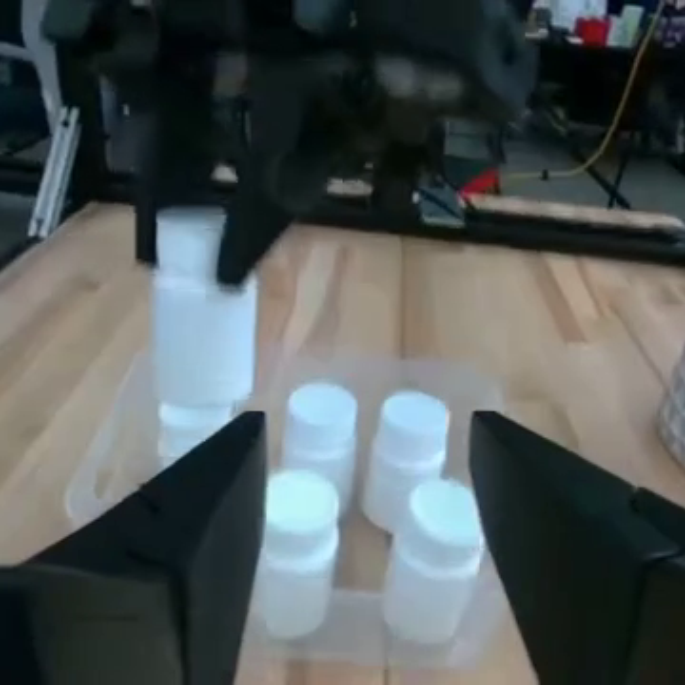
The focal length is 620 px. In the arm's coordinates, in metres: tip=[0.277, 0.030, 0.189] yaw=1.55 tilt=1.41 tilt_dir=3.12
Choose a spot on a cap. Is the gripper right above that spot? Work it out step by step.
Cap: at (413, 421)
Spot straight below the gripper: below the image
Gap right in the image ≈ 0.039 m
Gap up in the image ≈ 0.166 m
Image right, in the arm's axes = (cos(yaw), sin(yaw)) = (cos(1.55), sin(1.55)) = (0.021, 1.000)
Image up, in the arm's axes = (-sin(yaw), cos(yaw)) = (-1.000, 0.021)
Move = gap right * image right + gap up * image up = 0.039 * (0.021, 1.000) + 0.166 * (-1.000, 0.021) = (-0.165, 0.042) m
Goal = tip + move = (0.277, 0.030) + (-0.165, 0.042) = (0.112, 0.072) m
Length of the move = sqrt((-0.165)^2 + 0.042^2) = 0.170 m
Lined up (within 0.02 m)? 0.170 >= 0.02, so no
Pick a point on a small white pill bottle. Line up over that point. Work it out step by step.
Small white pill bottle: at (320, 408)
Spot straight below the gripper: below the image
Gap right in the image ≈ -0.009 m
Gap up in the image ≈ 0.172 m
Image right, in the arm's axes = (cos(yaw), sin(yaw)) = (cos(1.55), sin(1.55)) = (0.021, 1.000)
Image up, in the arm's axes = (-sin(yaw), cos(yaw)) = (-1.000, 0.021)
Move = gap right * image right + gap up * image up = -0.009 * (0.021, 1.000) + 0.172 * (-1.000, 0.021) = (-0.172, -0.005) m
Goal = tip + move = (0.277, 0.030) + (-0.172, -0.005) = (0.105, 0.025) m
Length of the move = sqrt((-0.172)^2 + (-0.005)^2) = 0.172 m
Lined up before the move (within 0.02 m)? 0.172 >= 0.02, so no
